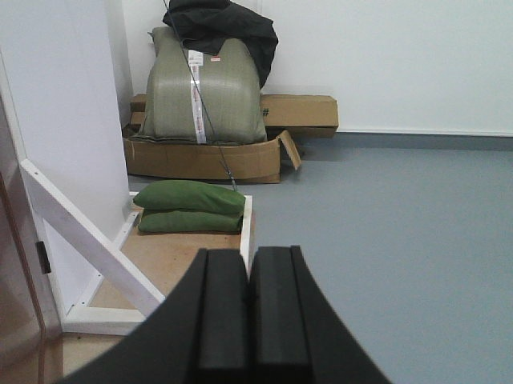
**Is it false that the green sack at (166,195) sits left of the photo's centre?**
no

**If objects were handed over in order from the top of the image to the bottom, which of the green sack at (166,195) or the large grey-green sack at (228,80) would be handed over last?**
the green sack

